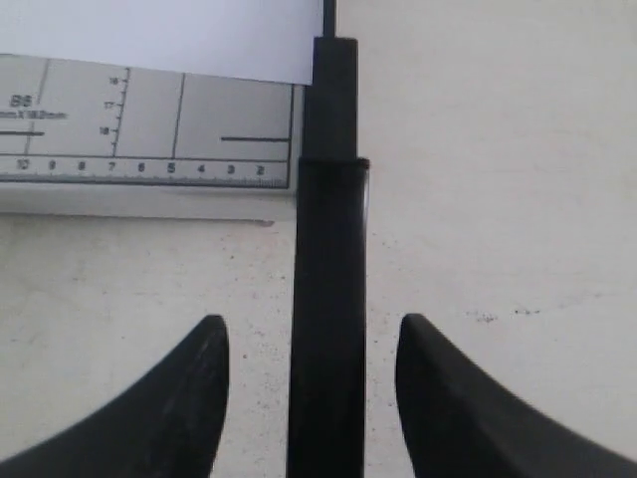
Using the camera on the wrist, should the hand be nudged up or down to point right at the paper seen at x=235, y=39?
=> up
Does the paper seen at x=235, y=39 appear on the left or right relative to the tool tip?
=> left
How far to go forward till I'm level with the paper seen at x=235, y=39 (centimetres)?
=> 9.6
